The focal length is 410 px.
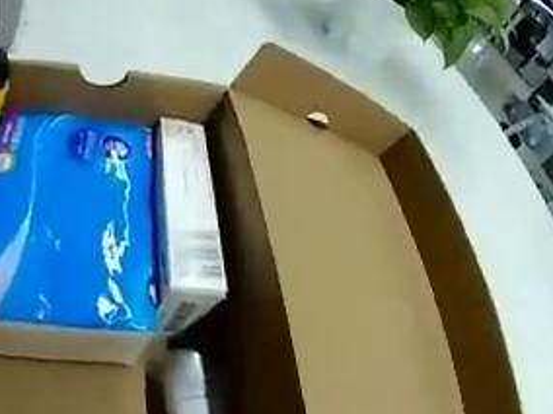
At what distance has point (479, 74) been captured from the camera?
4418 millimetres

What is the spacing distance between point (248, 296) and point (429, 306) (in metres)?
0.14

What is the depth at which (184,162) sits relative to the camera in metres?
0.22

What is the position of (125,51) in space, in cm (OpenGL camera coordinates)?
(-14.7, 16.7, -38.6)

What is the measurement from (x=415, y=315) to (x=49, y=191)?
0.713 ft

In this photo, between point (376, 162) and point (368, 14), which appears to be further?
point (368, 14)

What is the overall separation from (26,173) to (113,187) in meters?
0.05

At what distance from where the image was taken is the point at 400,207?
12.06 inches

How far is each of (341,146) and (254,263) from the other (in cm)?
14.0

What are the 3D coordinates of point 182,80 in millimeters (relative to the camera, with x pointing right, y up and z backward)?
(-53, 76, -232)

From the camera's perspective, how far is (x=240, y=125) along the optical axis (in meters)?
0.23

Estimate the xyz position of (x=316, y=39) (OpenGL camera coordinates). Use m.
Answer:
(0.076, 0.275, -0.638)

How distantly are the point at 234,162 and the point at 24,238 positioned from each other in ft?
0.38

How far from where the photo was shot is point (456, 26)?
0.56 meters

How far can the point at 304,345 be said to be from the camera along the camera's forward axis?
158 millimetres

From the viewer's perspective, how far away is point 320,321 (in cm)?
17.3

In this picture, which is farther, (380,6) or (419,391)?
(380,6)

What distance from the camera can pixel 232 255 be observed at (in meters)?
0.20

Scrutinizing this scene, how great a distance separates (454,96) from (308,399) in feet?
2.95

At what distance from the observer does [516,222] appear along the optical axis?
0.63 meters

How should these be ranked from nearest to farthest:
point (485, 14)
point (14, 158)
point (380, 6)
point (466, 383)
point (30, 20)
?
point (14, 158), point (466, 383), point (30, 20), point (485, 14), point (380, 6)

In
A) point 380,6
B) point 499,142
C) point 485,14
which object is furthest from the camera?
point 499,142

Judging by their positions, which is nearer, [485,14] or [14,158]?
[14,158]
